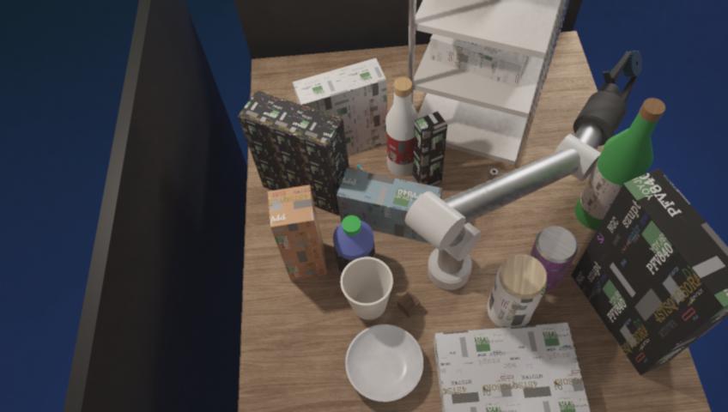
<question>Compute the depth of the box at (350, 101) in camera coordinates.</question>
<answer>108.9 centimetres.</answer>
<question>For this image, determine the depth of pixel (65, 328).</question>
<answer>181.6 centimetres.</answer>
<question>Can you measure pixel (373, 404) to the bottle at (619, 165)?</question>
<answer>54.0 centimetres.</answer>
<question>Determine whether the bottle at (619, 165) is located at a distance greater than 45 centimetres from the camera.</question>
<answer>Yes.</answer>
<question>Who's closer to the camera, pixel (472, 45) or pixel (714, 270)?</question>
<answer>Pixel (714, 270).</answer>
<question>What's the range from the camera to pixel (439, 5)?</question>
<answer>99.5 centimetres.</answer>
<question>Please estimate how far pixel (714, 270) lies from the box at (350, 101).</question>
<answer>63.1 centimetres.</answer>
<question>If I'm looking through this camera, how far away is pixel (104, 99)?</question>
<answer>228.6 centimetres.</answer>
